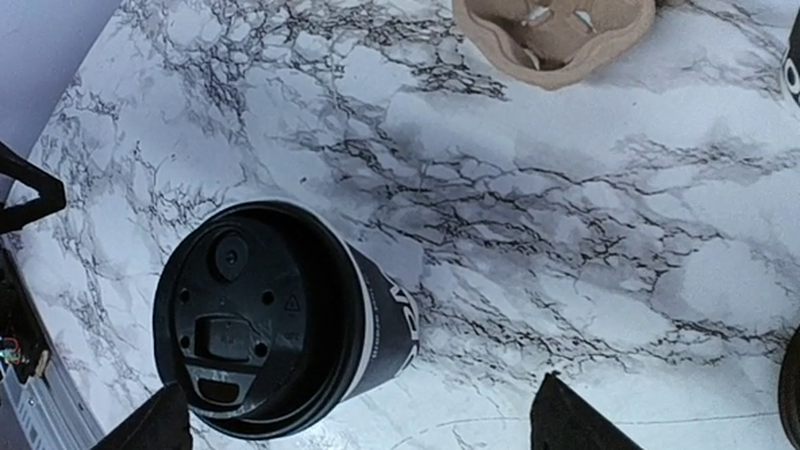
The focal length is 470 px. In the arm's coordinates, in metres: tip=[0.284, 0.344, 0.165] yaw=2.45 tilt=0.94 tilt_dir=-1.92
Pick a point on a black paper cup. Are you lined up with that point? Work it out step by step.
Black paper cup: pixel (279, 322)
Spot straight below the gripper: (485, 381)
Gap right in the image ≈ -0.040 m
Gap up in the image ≈ 0.025 m
Image right, in the arm's axes = (cos(yaw), sin(yaw)) = (cos(2.45), sin(2.45)) = (-0.770, 0.638)
Image up, in the arm's axes = (-sin(yaw), cos(yaw)) = (-0.638, -0.770)
Move = gap right * image right + gap up * image up = -0.040 * (-0.770, 0.638) + 0.025 * (-0.638, -0.770) = (0.015, -0.045) m
Target = tip + move = (0.284, 0.344) + (0.015, -0.045) = (0.299, 0.299) m
Length of the move = sqrt(0.015^2 + (-0.045)^2) = 0.047 m
Lined up (within 0.02 m)? 0.047 >= 0.02, so no
